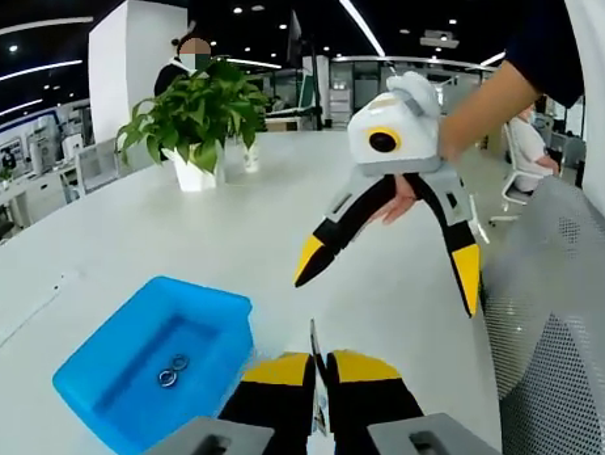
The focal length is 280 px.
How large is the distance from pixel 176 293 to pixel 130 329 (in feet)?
0.208

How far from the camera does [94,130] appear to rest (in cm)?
270.2

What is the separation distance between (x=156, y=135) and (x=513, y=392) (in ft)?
2.461

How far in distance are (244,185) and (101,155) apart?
2143 millimetres

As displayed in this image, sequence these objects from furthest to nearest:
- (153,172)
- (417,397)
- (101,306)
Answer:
(153,172), (101,306), (417,397)

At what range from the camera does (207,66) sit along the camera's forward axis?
0.575 m

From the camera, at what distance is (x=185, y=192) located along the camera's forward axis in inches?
27.55

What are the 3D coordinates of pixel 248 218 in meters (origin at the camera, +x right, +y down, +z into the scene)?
(-0.101, -0.017, 0.511)

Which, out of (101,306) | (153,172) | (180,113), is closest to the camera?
(101,306)

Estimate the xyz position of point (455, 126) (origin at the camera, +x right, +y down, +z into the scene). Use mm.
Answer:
(164, -110, 254)

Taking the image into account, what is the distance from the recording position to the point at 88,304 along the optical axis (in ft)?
0.946

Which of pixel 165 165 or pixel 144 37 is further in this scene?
pixel 144 37

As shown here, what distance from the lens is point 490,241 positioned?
1.737m

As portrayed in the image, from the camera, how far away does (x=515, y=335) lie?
0.662 ft

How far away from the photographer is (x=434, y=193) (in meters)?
0.213

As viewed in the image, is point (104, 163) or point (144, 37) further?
point (144, 37)

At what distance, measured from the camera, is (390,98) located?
204 mm

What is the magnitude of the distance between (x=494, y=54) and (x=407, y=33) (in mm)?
1958

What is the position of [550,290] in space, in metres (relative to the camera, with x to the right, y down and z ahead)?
(0.234, 0.060, 0.179)

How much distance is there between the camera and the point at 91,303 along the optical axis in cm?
29.1

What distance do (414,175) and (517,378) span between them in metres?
0.219

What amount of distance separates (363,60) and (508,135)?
14.216 ft

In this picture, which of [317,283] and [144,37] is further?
[144,37]
